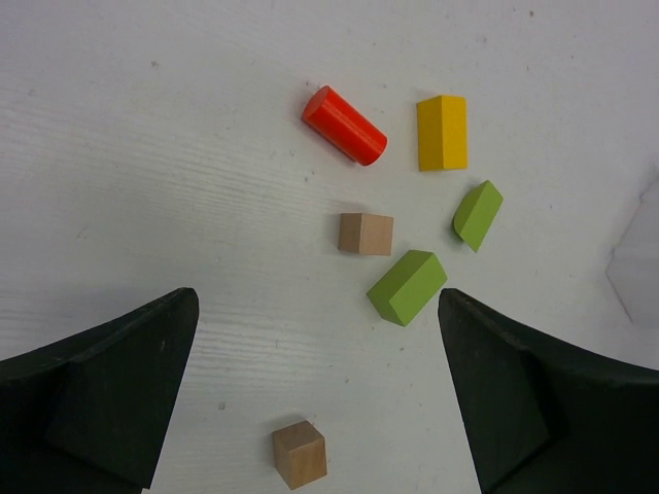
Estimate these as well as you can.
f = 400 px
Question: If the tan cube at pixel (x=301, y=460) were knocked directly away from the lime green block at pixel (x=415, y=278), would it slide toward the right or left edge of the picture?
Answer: left

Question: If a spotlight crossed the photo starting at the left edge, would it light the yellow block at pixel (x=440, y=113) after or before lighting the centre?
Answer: after

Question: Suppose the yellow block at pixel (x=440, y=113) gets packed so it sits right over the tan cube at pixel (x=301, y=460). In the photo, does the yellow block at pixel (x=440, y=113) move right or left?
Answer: left

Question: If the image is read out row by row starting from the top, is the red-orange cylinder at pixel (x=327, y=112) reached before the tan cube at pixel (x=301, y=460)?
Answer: yes

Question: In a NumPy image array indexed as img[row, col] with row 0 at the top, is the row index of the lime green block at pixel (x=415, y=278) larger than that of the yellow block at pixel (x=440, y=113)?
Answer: yes

